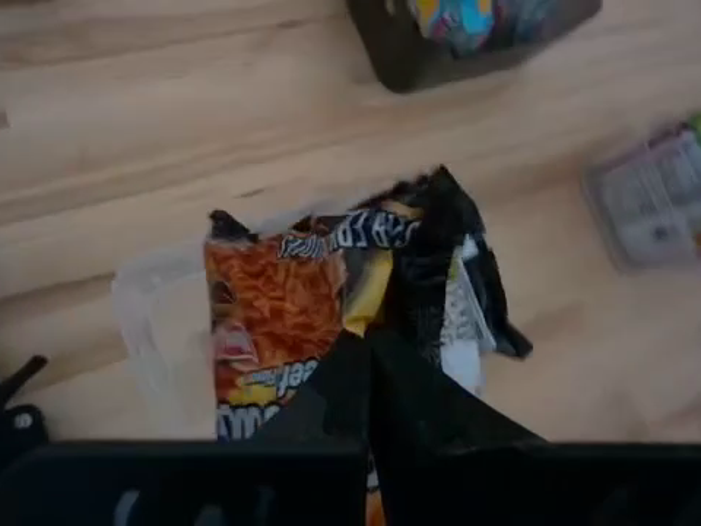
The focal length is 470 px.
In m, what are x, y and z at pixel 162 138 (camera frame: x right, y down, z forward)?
(-0.143, -0.095, 0.354)

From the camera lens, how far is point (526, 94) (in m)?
0.48

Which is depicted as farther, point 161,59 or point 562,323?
point 562,323

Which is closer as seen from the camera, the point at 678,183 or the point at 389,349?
the point at 389,349

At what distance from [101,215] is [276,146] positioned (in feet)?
0.47

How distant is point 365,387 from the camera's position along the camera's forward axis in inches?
2.91

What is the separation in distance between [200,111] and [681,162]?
378 mm

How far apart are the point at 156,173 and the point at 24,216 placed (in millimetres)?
95

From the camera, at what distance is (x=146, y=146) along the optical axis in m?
0.35

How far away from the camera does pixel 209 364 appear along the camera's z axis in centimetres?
34.1

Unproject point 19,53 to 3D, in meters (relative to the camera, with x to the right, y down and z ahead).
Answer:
(-0.240, -0.152, 0.329)

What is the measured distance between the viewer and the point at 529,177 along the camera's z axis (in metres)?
0.47

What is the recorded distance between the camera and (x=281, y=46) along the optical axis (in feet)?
1.31

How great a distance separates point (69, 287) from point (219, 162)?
0.14 metres

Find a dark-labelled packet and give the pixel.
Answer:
(281, 313)

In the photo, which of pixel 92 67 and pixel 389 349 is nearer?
pixel 389 349

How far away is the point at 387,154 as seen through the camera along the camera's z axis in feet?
1.37

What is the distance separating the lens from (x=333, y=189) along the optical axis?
39.5cm
